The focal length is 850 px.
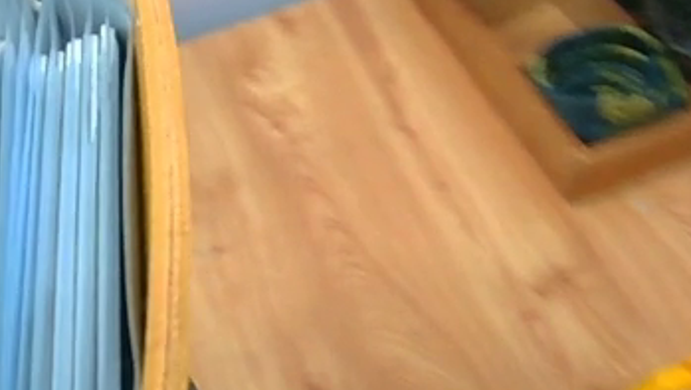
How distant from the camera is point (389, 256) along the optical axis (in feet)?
1.943

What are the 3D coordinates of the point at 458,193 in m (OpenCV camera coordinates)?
(0.073, 0.000, 0.622)

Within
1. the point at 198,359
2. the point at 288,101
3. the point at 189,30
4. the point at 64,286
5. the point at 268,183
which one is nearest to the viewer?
the point at 64,286

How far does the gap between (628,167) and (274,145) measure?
0.238 metres

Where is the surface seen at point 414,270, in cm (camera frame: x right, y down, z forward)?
(4.3, 5.0, 58.5)

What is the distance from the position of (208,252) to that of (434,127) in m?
0.189

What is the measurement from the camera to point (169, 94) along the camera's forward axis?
0.268 ft

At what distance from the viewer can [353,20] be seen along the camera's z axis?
28.74 inches

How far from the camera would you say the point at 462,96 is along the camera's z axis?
0.673m

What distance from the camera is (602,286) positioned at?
1.883 ft

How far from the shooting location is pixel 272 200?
2.048 feet

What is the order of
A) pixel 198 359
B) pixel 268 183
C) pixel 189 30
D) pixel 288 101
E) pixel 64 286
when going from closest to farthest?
1. pixel 64 286
2. pixel 198 359
3. pixel 268 183
4. pixel 288 101
5. pixel 189 30

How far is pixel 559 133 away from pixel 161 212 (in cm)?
53.5

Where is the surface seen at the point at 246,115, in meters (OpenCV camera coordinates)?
(-0.079, -0.062, 0.675)

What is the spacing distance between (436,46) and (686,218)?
22.2 cm

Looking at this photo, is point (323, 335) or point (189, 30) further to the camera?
point (189, 30)

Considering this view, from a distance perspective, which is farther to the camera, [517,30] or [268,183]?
[517,30]

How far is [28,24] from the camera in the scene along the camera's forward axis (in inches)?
3.66

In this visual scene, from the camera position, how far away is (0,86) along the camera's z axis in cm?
8.8

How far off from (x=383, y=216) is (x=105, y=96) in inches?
20.94

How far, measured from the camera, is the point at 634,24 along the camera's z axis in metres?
0.629

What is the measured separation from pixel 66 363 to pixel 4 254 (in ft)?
0.043
